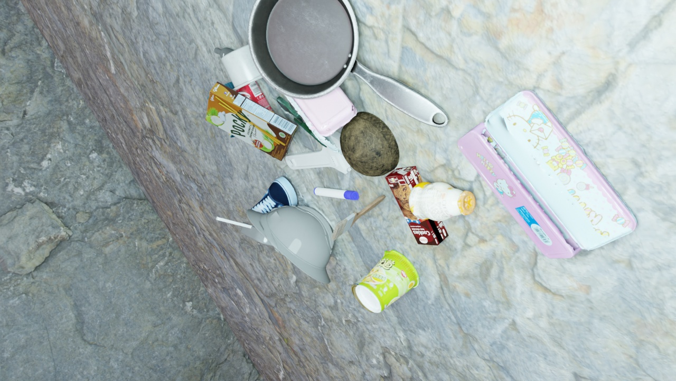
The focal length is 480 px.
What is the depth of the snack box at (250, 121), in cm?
102.0
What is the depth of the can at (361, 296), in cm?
116.7
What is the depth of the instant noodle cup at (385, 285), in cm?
101.0
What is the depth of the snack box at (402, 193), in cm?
85.0
